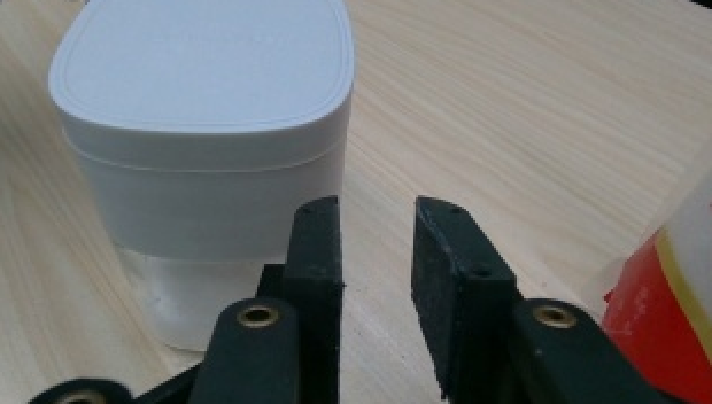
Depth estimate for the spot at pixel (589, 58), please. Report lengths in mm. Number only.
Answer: 368
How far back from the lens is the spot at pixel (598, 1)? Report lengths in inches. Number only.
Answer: 17.2
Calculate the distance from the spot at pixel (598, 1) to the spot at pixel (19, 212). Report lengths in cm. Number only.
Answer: 45.7
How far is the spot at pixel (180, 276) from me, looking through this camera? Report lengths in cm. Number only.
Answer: 15.2
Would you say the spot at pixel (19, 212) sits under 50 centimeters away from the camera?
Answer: Yep.
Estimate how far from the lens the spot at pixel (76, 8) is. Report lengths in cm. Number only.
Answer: 34.9
